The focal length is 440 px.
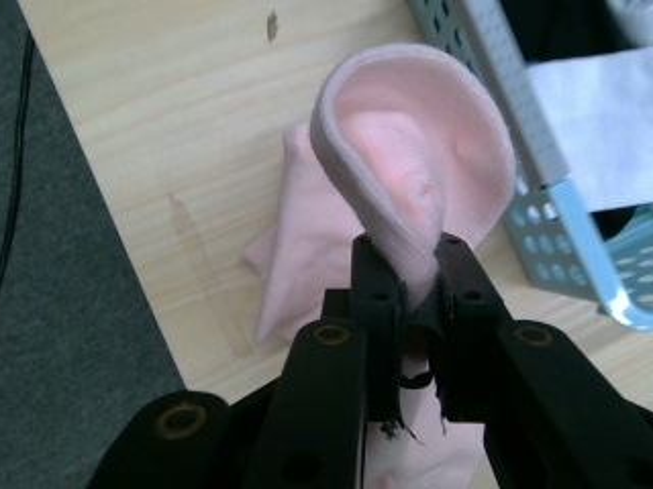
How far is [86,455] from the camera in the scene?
854mm

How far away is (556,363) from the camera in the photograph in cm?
6.2

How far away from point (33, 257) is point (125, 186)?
2.460 feet

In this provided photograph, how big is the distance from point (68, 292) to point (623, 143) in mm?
899

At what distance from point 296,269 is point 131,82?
12.7cm

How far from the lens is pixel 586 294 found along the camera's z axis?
186 mm

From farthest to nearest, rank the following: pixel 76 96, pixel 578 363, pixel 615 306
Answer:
1. pixel 76 96
2. pixel 615 306
3. pixel 578 363

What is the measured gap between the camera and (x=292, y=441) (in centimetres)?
5.1

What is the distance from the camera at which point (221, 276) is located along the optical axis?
23.3 cm

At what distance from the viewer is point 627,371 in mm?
240

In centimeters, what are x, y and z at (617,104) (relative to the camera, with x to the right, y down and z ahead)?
(15.0, -7.2, 21.5)

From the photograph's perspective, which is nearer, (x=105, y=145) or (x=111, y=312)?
(x=105, y=145)

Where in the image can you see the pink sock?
[409, 184]

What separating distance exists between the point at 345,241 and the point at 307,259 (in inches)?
0.89

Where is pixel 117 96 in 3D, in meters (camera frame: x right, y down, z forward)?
(-0.105, -0.075, 0.233)

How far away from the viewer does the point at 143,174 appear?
232 millimetres

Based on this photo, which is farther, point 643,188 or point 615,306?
point 643,188

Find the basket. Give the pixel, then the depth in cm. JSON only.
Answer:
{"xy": [556, 194], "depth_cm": 15.5}

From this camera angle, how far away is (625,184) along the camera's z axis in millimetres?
212
